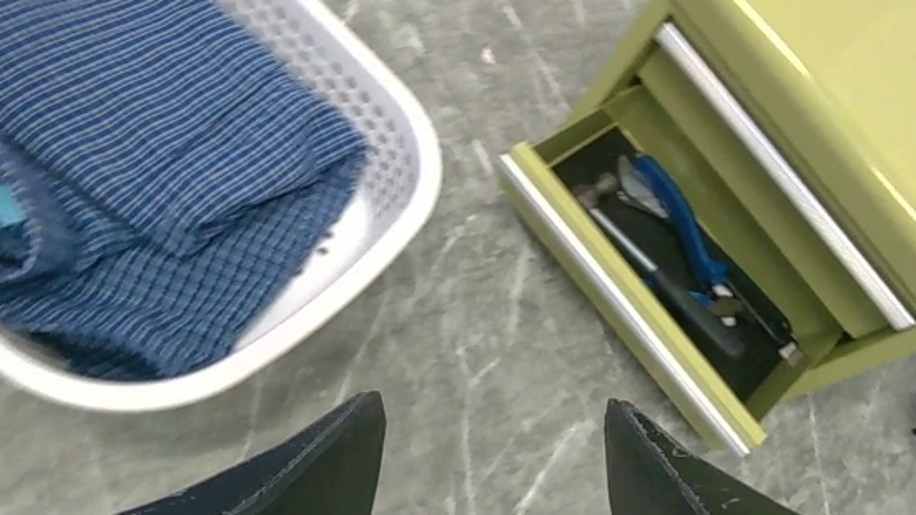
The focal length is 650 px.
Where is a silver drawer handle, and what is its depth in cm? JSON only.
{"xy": [672, 40], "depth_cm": 40.3}
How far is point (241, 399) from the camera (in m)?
0.361
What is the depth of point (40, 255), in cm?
28.8
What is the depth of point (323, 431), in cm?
11.6
